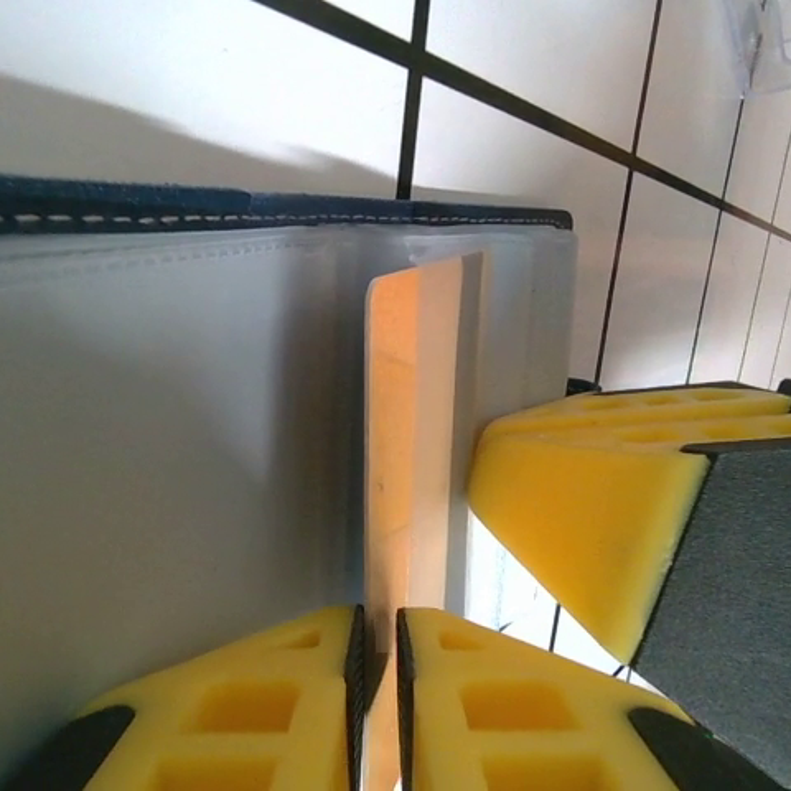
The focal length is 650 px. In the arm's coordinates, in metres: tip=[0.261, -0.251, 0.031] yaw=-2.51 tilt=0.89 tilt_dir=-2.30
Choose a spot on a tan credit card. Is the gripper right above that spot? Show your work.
Tan credit card: pixel (417, 412)
Where the gripper would land: (380, 635)
Error right in the picture ~ 0.019 m
Error up in the picture ~ 0.027 m
Picture right, in the arm's axes = (cos(yaw), sin(yaw)) = (cos(-2.51), sin(-2.51)) = (-0.807, -0.590)
Picture up, in the arm's axes = (-sin(yaw), cos(yaw)) = (0.590, -0.807)
Move = error right * picture right + error up * picture up = 0.019 * (-0.807, -0.590) + 0.027 * (0.590, -0.807) = (0.001, -0.033) m
New position = tip + move = (0.261, -0.251) + (0.001, -0.033) = (0.262, -0.284) m
Distance to move = sqrt(0.001**2 + (-0.033)**2) = 0.033 m
Lined up (within 0.02 m)? 0.033 >= 0.02, so no
